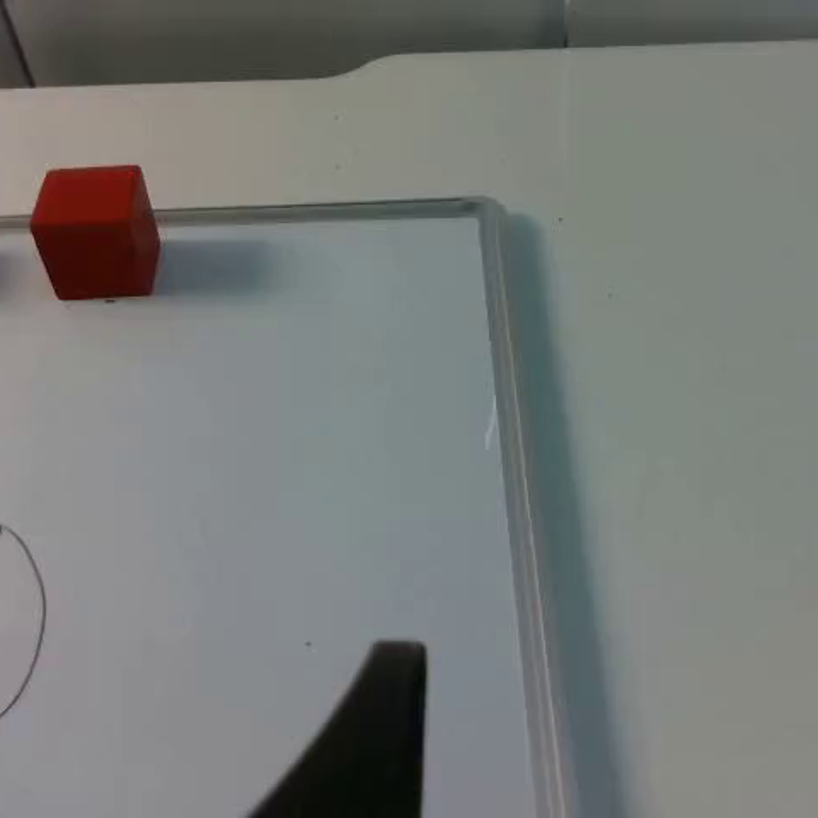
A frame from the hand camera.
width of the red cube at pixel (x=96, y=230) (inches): 2.4
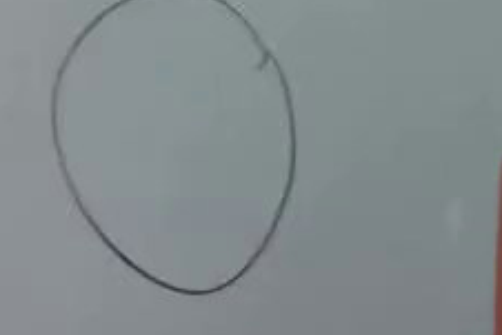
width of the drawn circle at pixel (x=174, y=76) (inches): 3.5
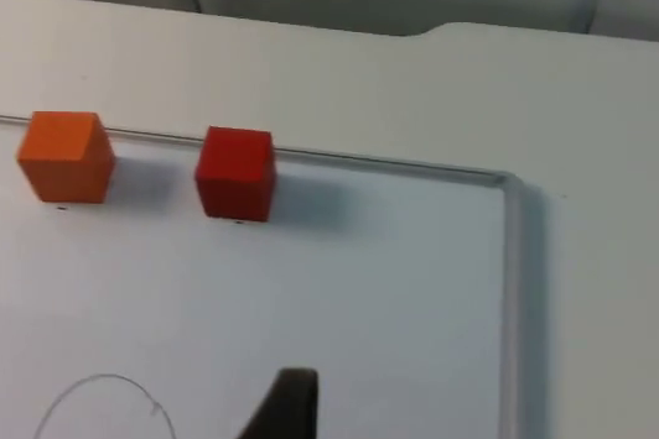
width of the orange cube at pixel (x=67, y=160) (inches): 2.9
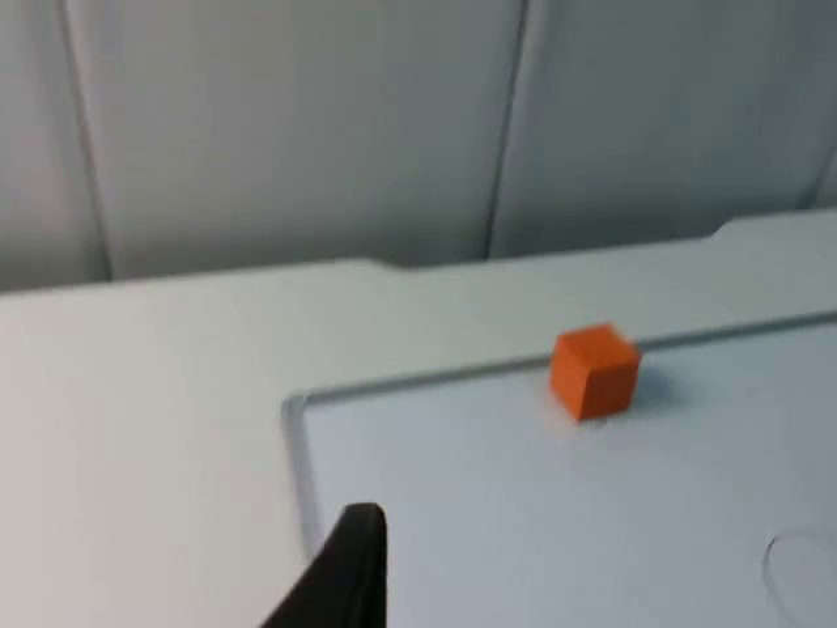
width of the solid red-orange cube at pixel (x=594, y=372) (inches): 2.8
